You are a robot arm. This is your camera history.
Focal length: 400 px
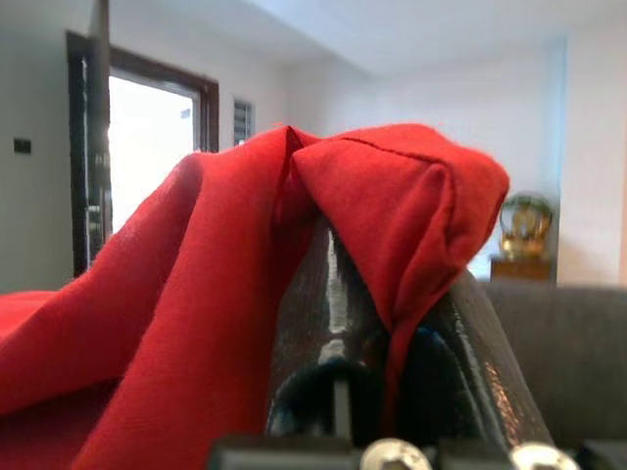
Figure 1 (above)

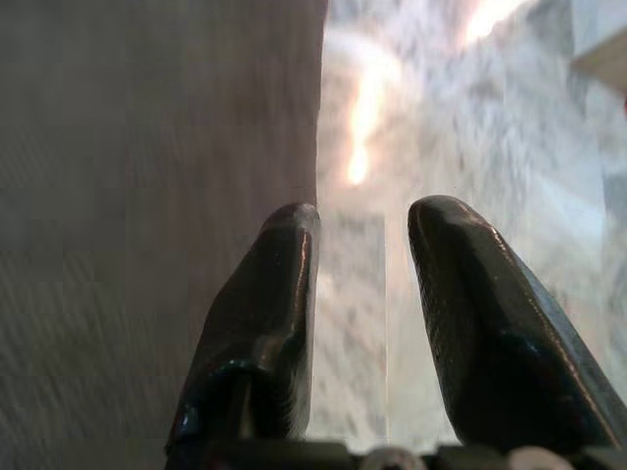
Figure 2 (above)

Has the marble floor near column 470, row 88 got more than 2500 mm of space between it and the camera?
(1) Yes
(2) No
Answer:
(2)
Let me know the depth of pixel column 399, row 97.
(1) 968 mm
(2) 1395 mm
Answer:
(1)
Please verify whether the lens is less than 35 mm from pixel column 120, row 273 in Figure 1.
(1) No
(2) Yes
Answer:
(1)
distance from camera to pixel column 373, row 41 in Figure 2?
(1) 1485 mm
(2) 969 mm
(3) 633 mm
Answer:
(2)
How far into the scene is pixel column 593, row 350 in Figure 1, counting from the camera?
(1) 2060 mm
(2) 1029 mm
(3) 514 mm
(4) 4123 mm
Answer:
(3)
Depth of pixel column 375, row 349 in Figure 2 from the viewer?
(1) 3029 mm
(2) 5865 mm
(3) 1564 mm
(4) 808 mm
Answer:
(4)
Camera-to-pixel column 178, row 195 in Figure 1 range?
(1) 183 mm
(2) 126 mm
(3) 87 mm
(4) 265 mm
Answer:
(3)
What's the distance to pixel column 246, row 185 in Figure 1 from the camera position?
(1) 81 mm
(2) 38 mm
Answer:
(1)
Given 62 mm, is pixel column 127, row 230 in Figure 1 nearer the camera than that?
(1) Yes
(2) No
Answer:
(2)
